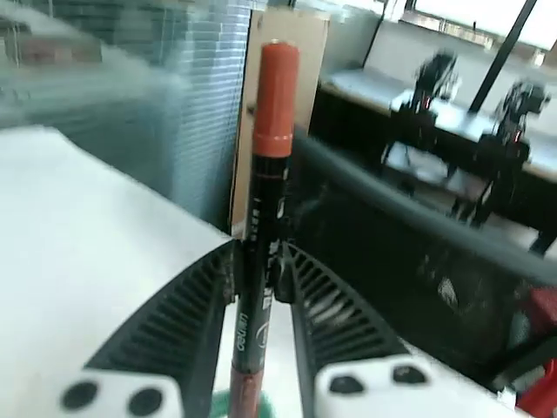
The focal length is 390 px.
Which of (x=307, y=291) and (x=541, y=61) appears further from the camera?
(x=541, y=61)

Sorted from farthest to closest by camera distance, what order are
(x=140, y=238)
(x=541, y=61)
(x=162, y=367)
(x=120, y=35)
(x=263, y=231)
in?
(x=541, y=61) → (x=120, y=35) → (x=140, y=238) → (x=263, y=231) → (x=162, y=367)

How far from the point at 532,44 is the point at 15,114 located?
1.805 meters

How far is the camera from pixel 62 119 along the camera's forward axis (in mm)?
758

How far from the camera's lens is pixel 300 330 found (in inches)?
3.95

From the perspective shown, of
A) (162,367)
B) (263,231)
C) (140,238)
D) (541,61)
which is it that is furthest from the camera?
(541,61)

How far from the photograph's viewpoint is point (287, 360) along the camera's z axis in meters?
0.424

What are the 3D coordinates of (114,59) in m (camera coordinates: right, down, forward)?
(-0.347, -0.300, 0.789)

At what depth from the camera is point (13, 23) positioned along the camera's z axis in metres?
0.621

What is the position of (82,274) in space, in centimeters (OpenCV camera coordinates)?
(-23.9, 7.6, 45.8)

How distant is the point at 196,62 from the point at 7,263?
0.669 metres

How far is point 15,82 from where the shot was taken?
66.3cm

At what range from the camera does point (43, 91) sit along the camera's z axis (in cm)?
70.9

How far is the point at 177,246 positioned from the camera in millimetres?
538

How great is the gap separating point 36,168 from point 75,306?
0.314 meters

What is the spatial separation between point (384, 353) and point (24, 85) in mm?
793

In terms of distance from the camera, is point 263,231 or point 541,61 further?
point 541,61

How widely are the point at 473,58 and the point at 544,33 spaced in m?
0.277

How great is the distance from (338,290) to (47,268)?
0.453 m

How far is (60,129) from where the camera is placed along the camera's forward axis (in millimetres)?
762

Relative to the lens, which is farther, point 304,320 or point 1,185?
point 1,185

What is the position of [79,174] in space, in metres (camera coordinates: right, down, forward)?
(-0.336, -0.056, 0.636)

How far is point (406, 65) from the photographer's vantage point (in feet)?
6.140
